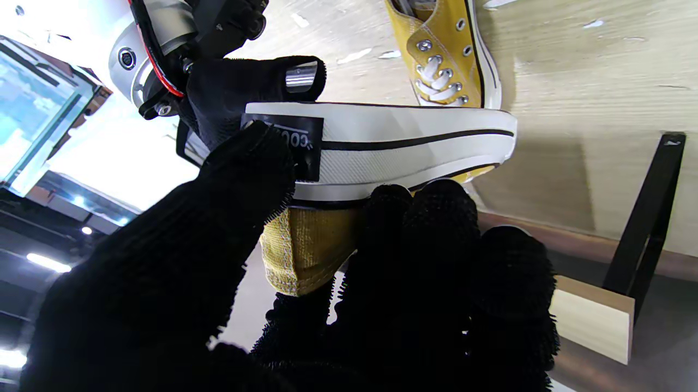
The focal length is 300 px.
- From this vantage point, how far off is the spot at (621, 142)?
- Approx. 28.1 cm.
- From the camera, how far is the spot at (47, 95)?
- Approx. 209.3 cm.
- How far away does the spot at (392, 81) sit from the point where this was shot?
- Approx. 40.4 cm.
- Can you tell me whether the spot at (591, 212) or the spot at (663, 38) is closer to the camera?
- The spot at (663, 38).
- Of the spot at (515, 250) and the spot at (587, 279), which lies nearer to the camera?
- The spot at (515, 250).
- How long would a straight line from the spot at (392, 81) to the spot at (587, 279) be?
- Approx. 39.1 cm.
